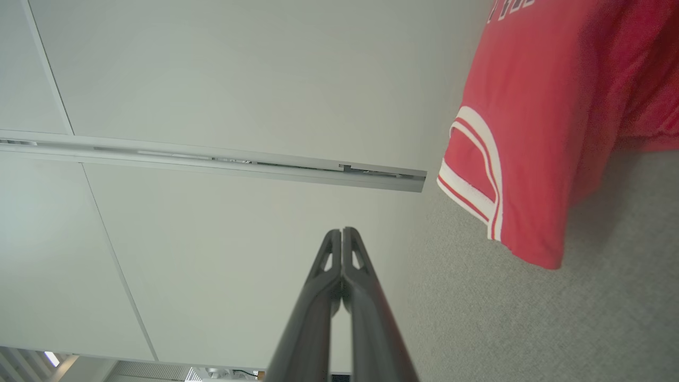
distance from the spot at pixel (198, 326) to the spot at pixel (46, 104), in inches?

Best guess: 35.3 inches.

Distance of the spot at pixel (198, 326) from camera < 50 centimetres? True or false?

false

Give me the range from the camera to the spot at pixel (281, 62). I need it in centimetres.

Somewhere near 62.6 centimetres.

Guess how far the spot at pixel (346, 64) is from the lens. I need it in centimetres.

62.5 centimetres from the camera.

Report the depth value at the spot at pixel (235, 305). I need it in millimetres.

1019 millimetres.

